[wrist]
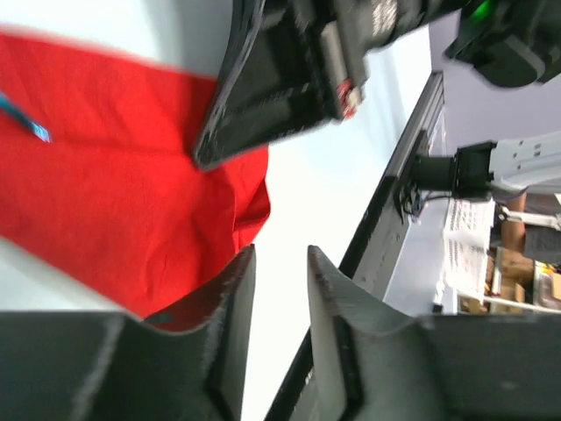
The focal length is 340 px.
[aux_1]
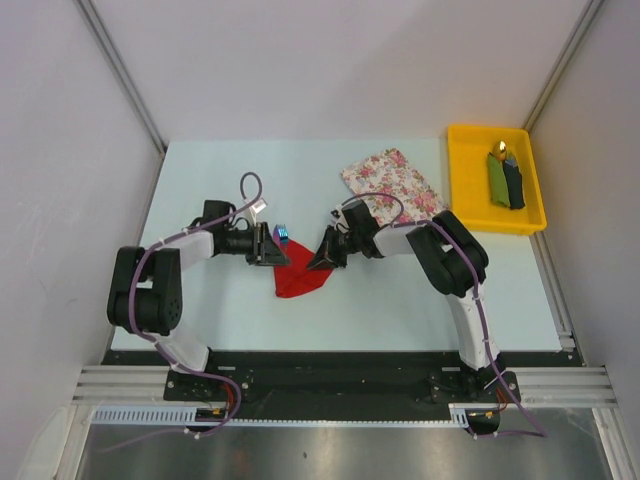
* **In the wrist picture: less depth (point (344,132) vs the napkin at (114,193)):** The napkin at (114,193)
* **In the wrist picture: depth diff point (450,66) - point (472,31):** 52.8 cm
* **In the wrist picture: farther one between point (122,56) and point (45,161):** Point (122,56)
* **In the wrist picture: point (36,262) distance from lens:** 14.1 cm
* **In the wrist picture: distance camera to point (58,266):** 14.6 cm
